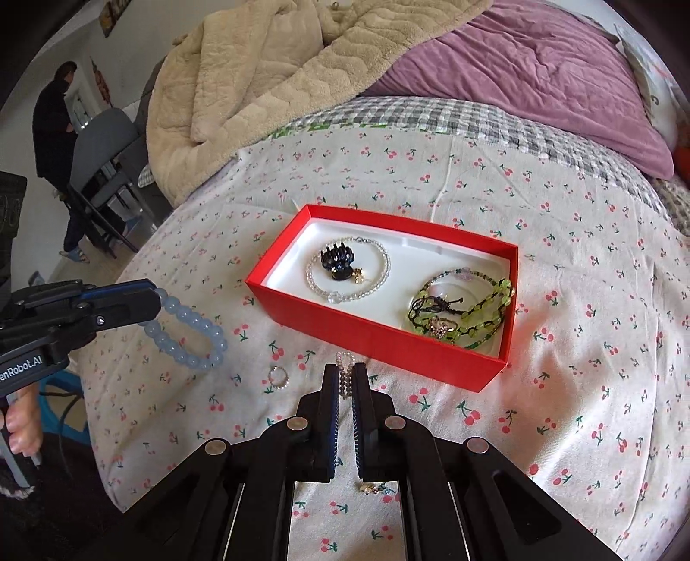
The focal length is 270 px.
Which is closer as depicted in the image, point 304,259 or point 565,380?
point 565,380

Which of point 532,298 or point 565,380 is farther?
point 532,298

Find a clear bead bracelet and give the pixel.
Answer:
[371,285]

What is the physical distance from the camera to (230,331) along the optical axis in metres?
0.219

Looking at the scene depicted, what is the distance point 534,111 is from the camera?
0.323 metres

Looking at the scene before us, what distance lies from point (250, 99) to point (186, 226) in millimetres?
448

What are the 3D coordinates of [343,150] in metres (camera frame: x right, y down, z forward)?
(-0.004, -0.224, 0.344)

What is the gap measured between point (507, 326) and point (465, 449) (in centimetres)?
9.3

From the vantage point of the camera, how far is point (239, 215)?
33.3 cm

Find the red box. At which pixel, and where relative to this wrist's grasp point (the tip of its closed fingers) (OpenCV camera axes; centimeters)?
(380, 341), offset (1.9, -1.4, 3.0)

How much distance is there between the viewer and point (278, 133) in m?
0.419

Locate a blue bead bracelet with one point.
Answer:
(190, 332)

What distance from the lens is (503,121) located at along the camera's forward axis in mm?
308

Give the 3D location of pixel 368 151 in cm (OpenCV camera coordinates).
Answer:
(3.2, -21.5, 33.1)

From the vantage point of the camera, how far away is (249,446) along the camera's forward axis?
0.237 feet

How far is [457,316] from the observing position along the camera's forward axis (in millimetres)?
161

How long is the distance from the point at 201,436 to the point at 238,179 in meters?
0.436

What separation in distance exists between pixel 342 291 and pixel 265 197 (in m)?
0.215

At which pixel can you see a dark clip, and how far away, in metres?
(339,261), 0.188 metres

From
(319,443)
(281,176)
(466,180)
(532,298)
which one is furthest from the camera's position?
(281,176)

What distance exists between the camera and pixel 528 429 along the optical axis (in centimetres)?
12.7

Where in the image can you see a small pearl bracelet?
(345,376)
